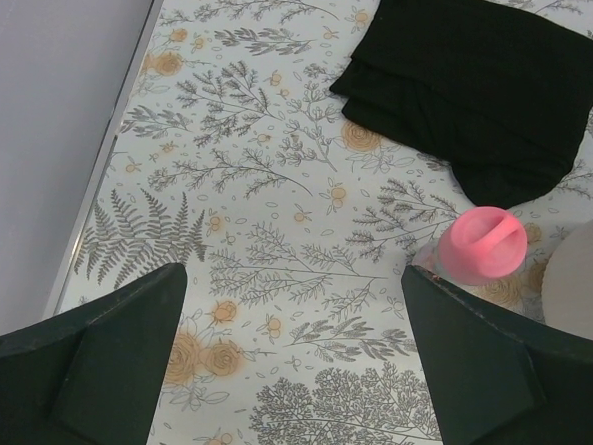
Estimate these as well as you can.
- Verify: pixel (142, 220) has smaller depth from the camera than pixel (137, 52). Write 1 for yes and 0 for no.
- 1
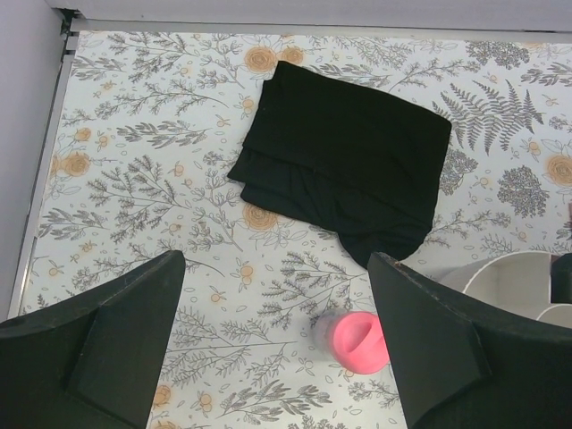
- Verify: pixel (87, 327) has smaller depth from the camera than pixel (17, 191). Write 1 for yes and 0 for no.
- 1
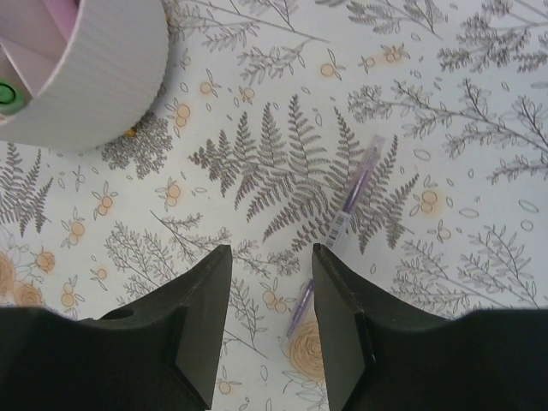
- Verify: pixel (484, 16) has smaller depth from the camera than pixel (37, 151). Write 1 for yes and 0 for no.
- 1
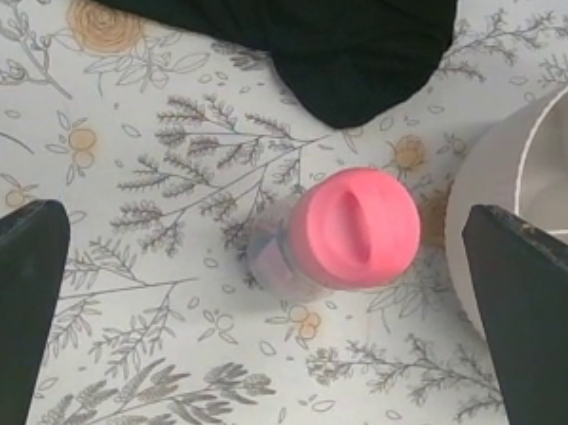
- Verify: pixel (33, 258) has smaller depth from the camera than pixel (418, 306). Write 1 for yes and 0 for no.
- 1
